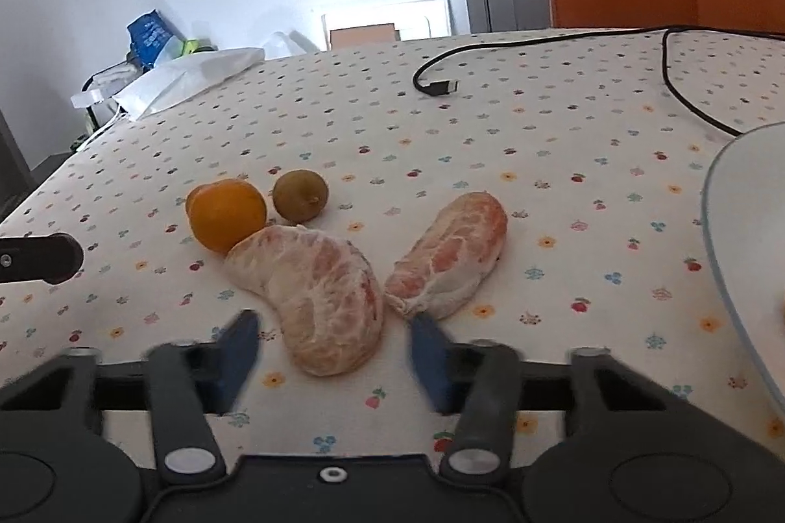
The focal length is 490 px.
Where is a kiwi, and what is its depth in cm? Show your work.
Position in the image: (299, 195)
Endpoints: (276, 210), (325, 180)
Size in the image = sqrt((325 - 276)**2 + (210 - 180)**2) = 57 px
Physical size ~ 2.9 cm
Depth = focal length * physical size / size in the image = 490 * 2.9 / 57 = 24.9 cm
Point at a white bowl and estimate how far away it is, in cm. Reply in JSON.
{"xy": [741, 193], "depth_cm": 14.1}
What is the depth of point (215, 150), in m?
0.357
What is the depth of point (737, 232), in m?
0.129
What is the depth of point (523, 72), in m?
0.354
